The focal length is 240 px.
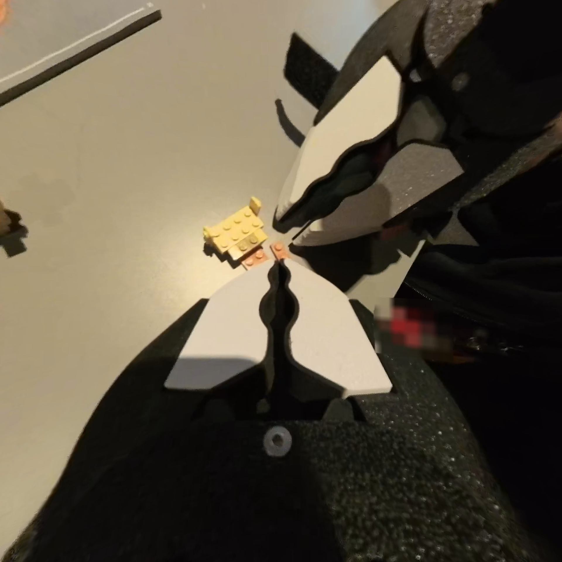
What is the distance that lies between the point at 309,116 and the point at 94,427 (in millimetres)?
229

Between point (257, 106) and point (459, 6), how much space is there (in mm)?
128

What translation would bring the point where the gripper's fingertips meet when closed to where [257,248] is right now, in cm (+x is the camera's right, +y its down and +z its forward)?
(-1.5, -1.1, 1.4)

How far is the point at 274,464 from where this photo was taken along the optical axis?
0.150 ft

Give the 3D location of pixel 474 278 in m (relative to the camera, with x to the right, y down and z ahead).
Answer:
(0.155, -0.002, 0.189)

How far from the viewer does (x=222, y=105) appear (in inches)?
6.84

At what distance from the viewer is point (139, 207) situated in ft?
0.474

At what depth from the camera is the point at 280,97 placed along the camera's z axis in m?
0.189

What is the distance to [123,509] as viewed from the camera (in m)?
0.040

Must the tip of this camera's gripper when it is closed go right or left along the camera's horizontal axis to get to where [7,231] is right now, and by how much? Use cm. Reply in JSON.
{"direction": "left", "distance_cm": 14.2}

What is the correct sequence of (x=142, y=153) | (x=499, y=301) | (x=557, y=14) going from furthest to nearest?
(x=499, y=301), (x=142, y=153), (x=557, y=14)

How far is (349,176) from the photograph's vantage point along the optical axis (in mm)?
189

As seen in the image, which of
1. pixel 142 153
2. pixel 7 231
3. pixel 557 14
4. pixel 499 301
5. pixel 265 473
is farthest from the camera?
pixel 499 301

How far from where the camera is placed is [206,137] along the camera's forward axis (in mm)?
166

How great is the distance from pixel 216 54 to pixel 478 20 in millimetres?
171

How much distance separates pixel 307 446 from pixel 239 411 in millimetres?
100

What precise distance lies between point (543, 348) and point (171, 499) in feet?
0.691

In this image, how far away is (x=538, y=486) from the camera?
4.50 inches

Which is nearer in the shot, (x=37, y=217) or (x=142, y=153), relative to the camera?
(x=37, y=217)

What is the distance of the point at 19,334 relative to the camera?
11.7 centimetres

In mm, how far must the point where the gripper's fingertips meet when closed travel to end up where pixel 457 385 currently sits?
151

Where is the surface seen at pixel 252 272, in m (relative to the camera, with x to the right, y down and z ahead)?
(-0.014, -0.004, 0.112)

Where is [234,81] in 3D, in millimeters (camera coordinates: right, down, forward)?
(-36, -153, 181)

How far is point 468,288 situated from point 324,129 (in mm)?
167

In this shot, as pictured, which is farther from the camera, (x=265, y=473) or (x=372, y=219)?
(x=372, y=219)

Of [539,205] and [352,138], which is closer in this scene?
[352,138]

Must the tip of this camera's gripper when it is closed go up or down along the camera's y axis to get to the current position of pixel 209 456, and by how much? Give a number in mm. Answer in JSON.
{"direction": "down", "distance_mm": 45}
